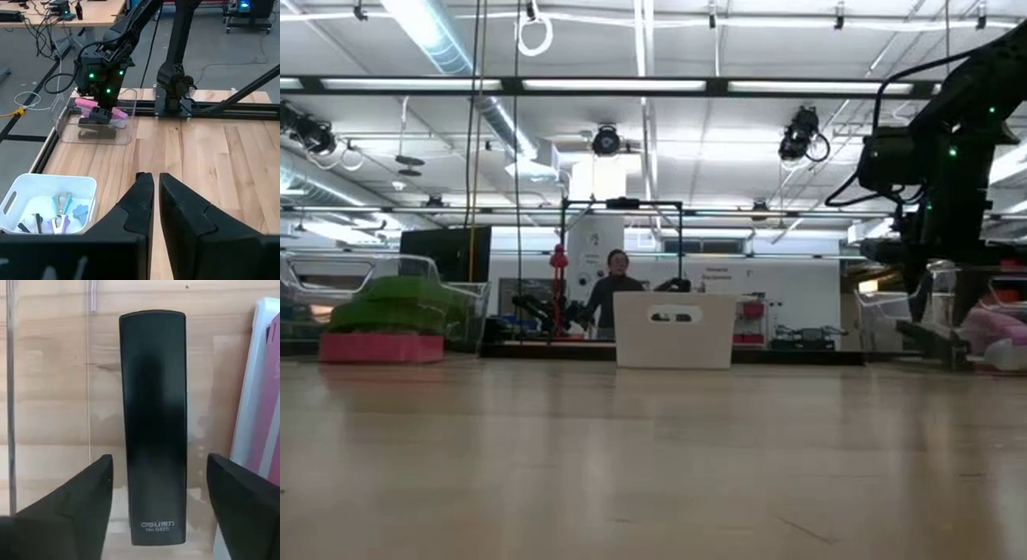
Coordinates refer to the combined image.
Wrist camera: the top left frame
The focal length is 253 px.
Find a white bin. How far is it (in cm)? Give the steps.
Location: (11, 206)
Edge pixels: (1, 202), (96, 204)
Apparent size = sqrt((96 - 1)^2 + (204 - 202)^2) = 95 px
Real size ≈ 20.9 cm
Distance = focal length * real size / apparent size = 253 * 20.9 / 95 = 55.7 cm
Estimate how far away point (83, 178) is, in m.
0.583
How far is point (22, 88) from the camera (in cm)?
282.3
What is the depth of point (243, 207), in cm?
59.7
